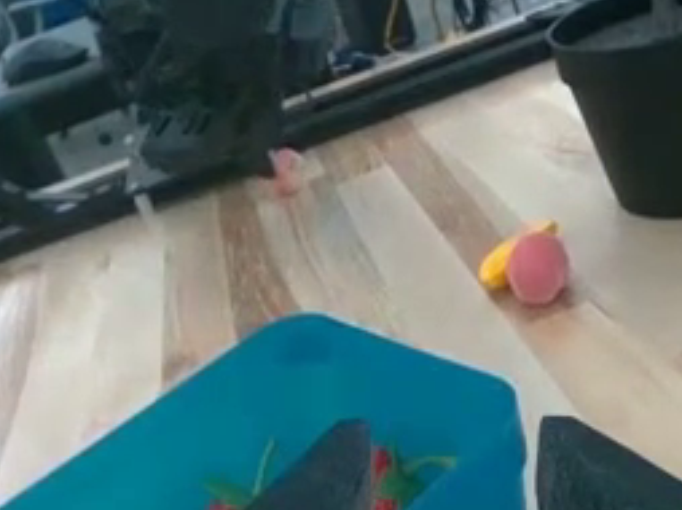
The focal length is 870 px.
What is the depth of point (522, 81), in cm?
72.4
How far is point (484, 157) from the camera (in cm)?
60.5
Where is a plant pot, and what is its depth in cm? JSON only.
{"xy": [677, 95], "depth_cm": 40.9}
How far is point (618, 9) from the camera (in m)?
0.489
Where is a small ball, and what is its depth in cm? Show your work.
Position in the image: (541, 256)
Endpoints: (538, 234), (538, 304)
Span in the image = 304 − 234 = 70 px
True span ≈ 3.4 cm
Distance = focal length × true span ÷ span in the image = 870 × 3.4 ÷ 70 = 42.3 cm
